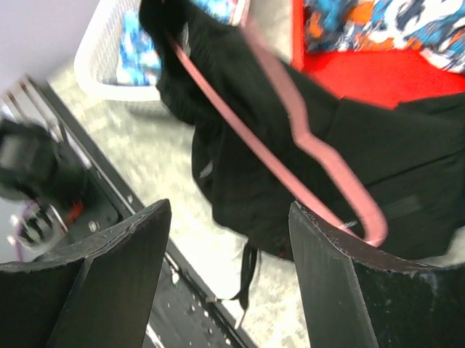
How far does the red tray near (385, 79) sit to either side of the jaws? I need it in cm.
20.8 cm right
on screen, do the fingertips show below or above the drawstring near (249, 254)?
above
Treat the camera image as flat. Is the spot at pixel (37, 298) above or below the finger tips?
below
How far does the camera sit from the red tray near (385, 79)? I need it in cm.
~39.3 cm
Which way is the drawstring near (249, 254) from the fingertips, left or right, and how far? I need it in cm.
1.9 cm right
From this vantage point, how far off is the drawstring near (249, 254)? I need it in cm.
~34.6 cm
